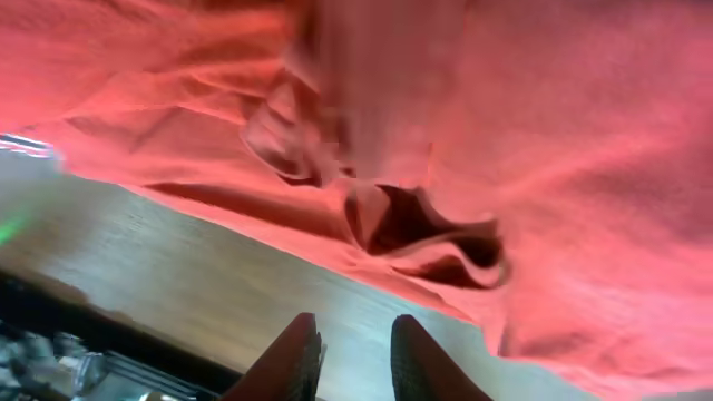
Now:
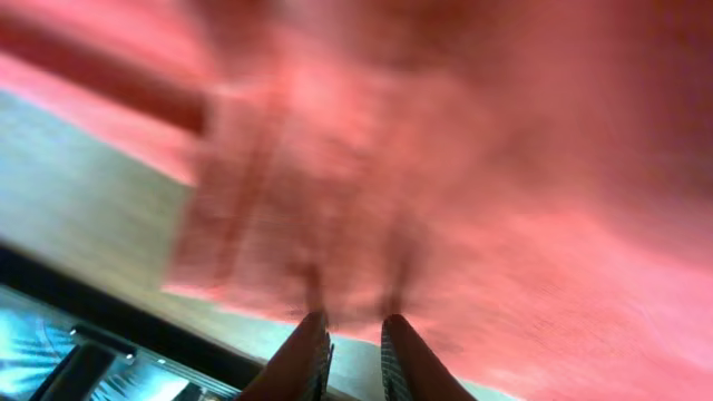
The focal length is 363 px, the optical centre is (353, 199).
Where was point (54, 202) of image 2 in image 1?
[199, 288]
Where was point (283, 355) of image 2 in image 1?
on the gripper
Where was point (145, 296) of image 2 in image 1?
[246, 358]
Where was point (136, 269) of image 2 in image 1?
[245, 332]
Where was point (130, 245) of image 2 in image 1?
[246, 312]
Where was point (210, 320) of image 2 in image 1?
hidden
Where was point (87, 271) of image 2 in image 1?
[204, 343]
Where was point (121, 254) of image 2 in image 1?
[237, 321]
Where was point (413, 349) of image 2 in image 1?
on the gripper
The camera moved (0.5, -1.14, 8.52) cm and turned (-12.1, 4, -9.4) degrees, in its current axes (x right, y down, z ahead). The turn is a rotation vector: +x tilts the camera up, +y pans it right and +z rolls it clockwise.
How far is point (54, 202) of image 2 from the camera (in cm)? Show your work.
Match in image 1: (199, 288)
Lens distortion: small
With the camera's turn undone = (199, 288) rotated by (12.1, -4, 9.4) degrees = (165, 183)
Parallax in x = 165 - 54 = 111 px
Pixels from centre = 165 - 353 = -188 px
Depth = (focal length · move right - pixels from centre · move ahead) / parallax = (363 · 0.5 - (-188) · 8.52) / 111 = (181.5 - (-1601.76)) / 111 = 1783.26 / 111 = 16.1 cm
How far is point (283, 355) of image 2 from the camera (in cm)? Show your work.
Match in image 1: it moves with the camera, so can't triangulate
Depth by eye ≈ 6.8 cm
